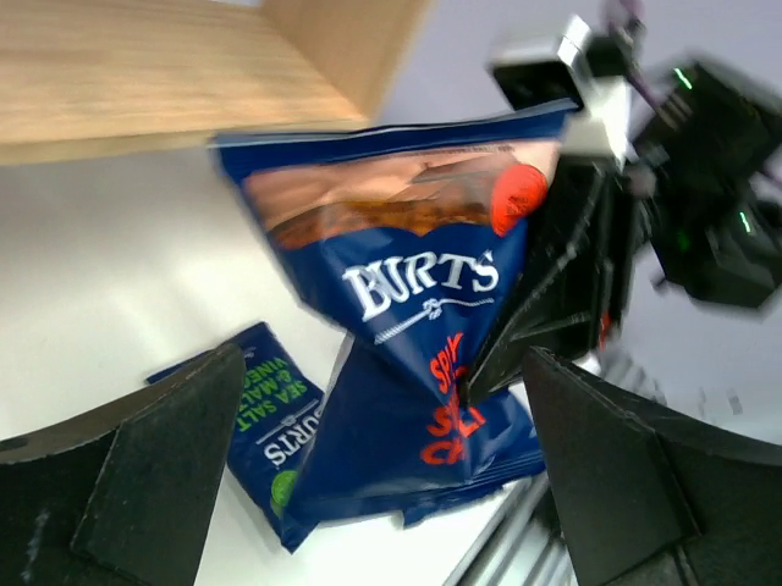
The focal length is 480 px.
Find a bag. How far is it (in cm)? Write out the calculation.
Location: (281, 405)
Edge pixels: (272, 524), (278, 341)
Size in the image = sqrt((278 - 272)^2 + (524 - 341)^2) = 183 px
Physical size ≈ 18.0 cm
Depth = focal length * physical size / size in the image = 480 * 18.0 / 183 = 47.2 cm
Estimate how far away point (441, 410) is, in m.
0.19
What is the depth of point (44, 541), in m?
0.06
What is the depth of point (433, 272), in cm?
18.4
